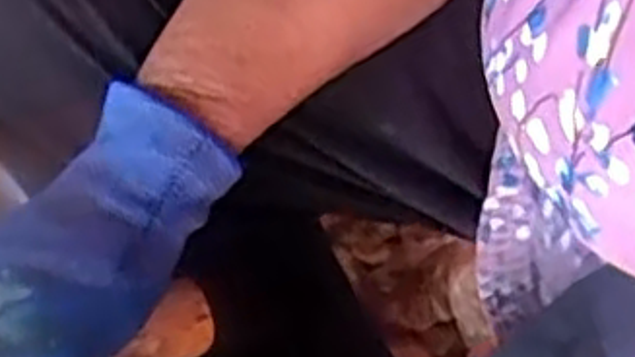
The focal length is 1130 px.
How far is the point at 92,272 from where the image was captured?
13.19 inches

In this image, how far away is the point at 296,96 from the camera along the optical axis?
1.283 ft

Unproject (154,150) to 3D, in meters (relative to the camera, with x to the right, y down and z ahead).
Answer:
(-0.052, -0.009, 0.355)

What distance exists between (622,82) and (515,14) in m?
0.050

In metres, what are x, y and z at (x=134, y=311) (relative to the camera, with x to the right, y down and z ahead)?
(-0.057, 0.041, 0.346)

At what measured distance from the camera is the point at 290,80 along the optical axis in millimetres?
386

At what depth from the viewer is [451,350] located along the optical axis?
76.2 centimetres

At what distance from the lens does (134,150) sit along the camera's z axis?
1.171 ft

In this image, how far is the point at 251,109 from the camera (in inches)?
14.81

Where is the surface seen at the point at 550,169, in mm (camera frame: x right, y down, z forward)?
(65, -2, 327)

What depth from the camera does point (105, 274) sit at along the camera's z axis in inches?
13.31

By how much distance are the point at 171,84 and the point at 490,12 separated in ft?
0.340

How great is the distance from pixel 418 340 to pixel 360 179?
1.069ft

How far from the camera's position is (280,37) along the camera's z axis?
375 mm

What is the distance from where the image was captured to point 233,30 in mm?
370

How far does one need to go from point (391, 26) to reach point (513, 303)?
0.439 feet
